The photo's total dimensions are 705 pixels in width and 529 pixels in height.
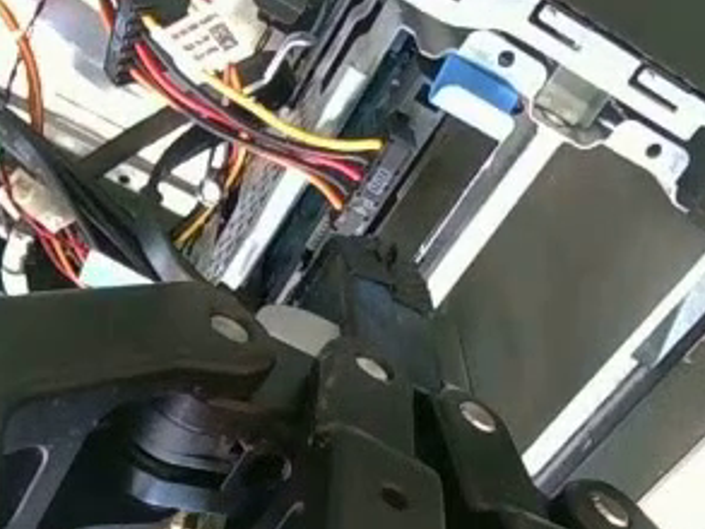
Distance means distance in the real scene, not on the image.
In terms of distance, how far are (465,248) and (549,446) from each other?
5.0cm

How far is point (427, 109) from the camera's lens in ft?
0.639

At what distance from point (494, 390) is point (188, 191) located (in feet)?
0.453

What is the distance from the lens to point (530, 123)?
0.658 ft

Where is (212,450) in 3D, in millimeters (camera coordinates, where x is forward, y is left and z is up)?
(109, 16, -22)

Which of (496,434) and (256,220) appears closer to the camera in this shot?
(496,434)

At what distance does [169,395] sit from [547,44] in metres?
0.102

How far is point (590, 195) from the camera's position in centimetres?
30.1

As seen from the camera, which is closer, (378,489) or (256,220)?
(378,489)

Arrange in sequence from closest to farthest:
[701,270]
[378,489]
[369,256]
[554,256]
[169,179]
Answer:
[378,489] < [369,256] < [701,270] < [554,256] < [169,179]

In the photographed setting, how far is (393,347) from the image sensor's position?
0.137 metres

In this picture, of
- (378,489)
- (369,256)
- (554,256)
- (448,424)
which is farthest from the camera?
(554,256)

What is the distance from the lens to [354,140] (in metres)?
0.204

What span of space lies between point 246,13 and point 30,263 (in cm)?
11.4

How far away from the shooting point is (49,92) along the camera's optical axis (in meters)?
0.348

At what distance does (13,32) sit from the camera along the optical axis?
1.038 ft

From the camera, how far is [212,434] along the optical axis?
0.108 meters

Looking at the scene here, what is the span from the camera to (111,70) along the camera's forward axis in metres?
0.212

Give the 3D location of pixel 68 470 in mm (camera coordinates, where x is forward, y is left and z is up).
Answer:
(101, 31, -22)

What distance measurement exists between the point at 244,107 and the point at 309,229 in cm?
3.0

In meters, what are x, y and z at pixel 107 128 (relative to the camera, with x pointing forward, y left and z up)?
(0.355, 0.091, 0.050)

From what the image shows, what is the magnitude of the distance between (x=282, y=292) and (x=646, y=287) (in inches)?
3.73
